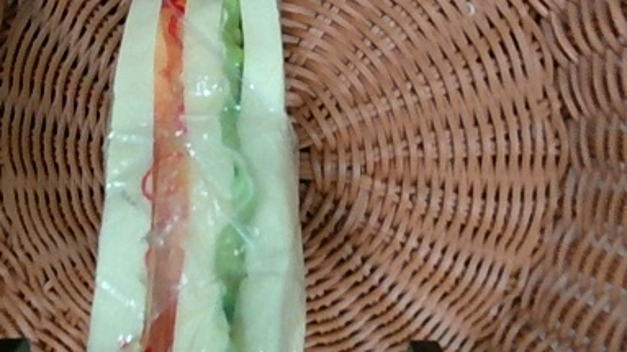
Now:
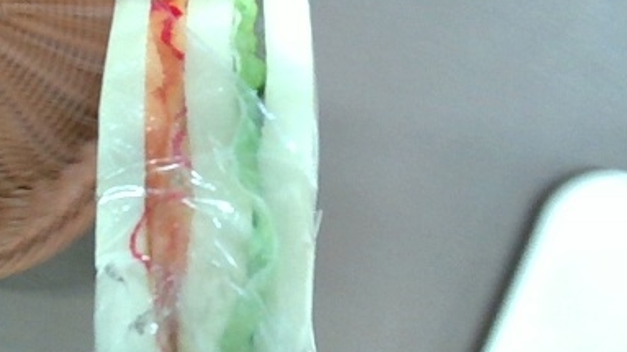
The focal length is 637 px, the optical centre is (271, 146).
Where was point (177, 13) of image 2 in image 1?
moved
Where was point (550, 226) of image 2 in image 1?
out of view
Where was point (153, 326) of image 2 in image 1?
moved
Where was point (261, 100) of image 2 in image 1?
moved
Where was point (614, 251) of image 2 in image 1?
out of view
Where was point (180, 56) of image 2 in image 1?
moved
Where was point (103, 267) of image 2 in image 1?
moved
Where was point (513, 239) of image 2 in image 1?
out of view
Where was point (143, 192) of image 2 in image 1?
moved
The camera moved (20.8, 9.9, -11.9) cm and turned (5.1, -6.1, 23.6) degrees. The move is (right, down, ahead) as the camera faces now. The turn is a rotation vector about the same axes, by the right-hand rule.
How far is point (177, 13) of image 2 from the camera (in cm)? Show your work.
Same point in image 1: it moved, so can't triangulate
Depth ≈ 14.6 cm
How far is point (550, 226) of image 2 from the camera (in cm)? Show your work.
Same point in image 1: out of view, so can't triangulate
Depth ≈ 32.6 cm
